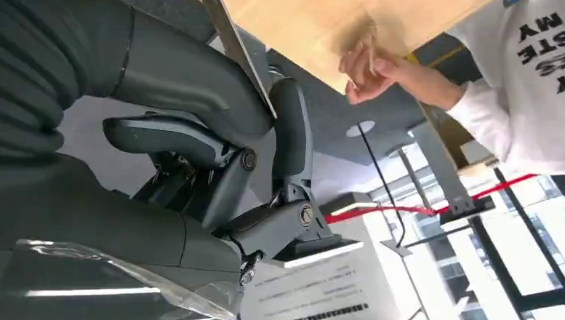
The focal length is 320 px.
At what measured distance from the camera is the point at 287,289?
513.4cm

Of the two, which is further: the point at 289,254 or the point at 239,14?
the point at 289,254

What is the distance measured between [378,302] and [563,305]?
2224mm

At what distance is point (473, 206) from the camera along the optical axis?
292.4 centimetres

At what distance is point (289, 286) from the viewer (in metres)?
5.137

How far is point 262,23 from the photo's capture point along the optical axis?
17.53 inches

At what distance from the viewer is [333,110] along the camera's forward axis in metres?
2.460

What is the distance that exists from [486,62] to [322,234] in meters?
0.718

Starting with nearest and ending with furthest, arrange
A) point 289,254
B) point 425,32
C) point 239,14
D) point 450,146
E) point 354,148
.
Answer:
point 239,14
point 425,32
point 289,254
point 450,146
point 354,148

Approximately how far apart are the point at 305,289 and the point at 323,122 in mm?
3403

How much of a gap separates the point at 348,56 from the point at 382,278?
473.1 cm

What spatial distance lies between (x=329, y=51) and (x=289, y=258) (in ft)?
1.990

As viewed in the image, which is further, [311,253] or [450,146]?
[450,146]

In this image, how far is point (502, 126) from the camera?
0.772 meters

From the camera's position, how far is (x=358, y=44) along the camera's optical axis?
1.793 feet

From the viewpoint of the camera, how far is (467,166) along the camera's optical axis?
2265 millimetres

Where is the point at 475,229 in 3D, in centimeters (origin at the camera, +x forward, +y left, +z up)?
(463.7, -282.7, -102.0)

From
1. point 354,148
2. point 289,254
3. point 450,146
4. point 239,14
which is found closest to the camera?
point 239,14

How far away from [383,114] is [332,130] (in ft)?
1.586

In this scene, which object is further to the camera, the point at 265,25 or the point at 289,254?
the point at 289,254

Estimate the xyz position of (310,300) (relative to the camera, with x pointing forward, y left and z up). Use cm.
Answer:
(497.0, -43.4, -222.0)

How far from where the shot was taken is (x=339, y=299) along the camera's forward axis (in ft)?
15.819

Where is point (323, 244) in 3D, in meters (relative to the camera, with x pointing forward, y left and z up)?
(1.065, -0.139, -0.283)
